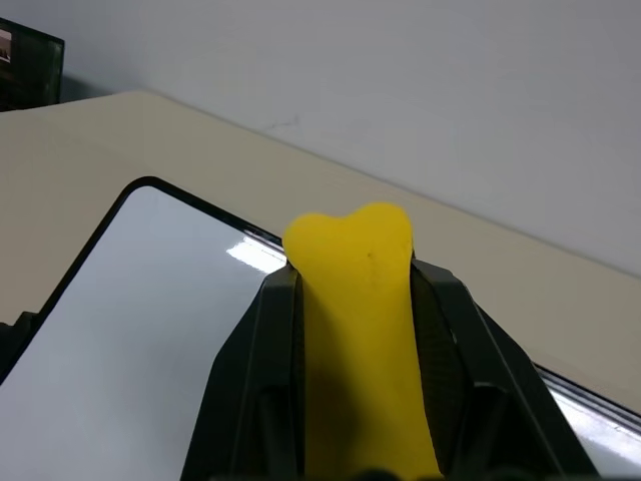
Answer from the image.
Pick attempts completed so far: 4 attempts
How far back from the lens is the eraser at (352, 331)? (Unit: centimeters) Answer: It's roughly 8.9 cm from the lens.
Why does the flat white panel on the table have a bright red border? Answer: Its border is black, not red.
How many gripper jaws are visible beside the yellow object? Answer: Two gripper jaws are visible.
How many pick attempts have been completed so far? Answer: 4 attempts
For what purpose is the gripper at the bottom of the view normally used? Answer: It is normally used to grasp and hold objects.
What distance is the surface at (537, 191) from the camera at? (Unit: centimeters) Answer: It's about 42.7 cm away.
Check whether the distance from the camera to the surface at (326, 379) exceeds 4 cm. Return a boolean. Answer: true
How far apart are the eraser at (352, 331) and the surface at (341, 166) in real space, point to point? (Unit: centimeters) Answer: Approximately 47.6 cm.
